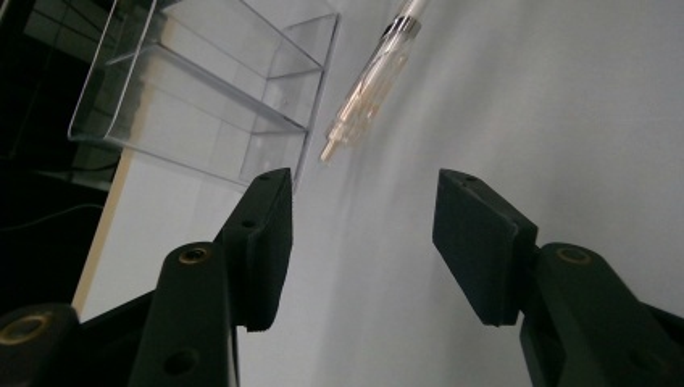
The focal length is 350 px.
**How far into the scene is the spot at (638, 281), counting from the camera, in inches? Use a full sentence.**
The spot at (638, 281) sits 4.3 in from the camera.

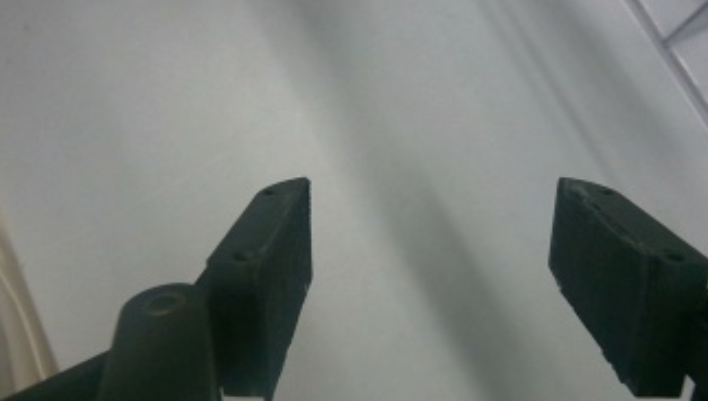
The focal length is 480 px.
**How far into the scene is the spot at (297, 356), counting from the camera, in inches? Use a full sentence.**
The spot at (297, 356) sits 6.4 in from the camera.

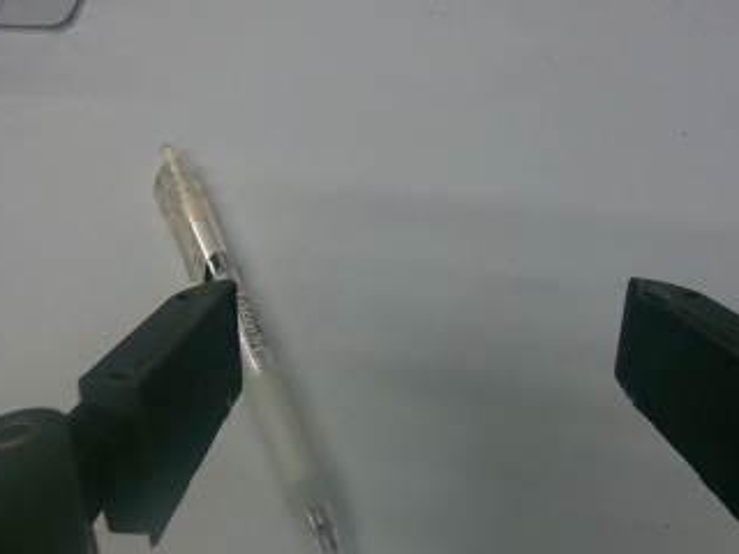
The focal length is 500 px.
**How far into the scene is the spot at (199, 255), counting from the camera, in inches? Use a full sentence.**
The spot at (199, 255) sits 7.0 in from the camera.

